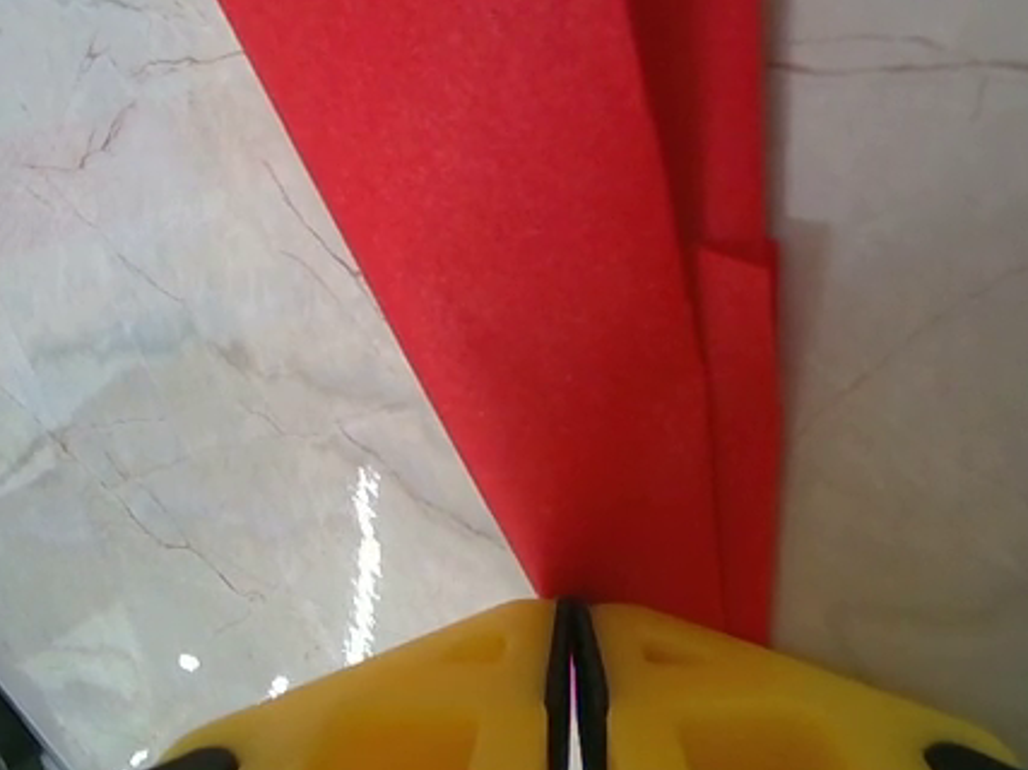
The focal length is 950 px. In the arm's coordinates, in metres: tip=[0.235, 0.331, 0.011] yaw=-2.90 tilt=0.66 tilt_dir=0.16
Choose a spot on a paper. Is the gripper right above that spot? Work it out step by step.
Paper: at (528, 70)
Where the gripper would land: (589, 634)
Error right in the image ≈ -0.002 m
Error up in the image ≈ 0.056 m
Image right, in the arm's axes = (cos(yaw), sin(yaw)) = (cos(-2.90), sin(-2.90)) = (-0.971, -0.239)
Image up, in the arm's axes = (-sin(yaw), cos(yaw)) = (0.239, -0.971)
Move = error right × image right + error up × image up = -0.002 × (-0.971, -0.239) + 0.056 × (0.239, -0.971) = (0.015, -0.054) m
New position = tip + move = (0.235, 0.331) + (0.015, -0.054) = (0.250, 0.277) m
Length of the move = √(0.015² + (-0.054)²) = 0.056 m
Lined up (within 0.02 m)? 0.056 ≥ 0.02, so no
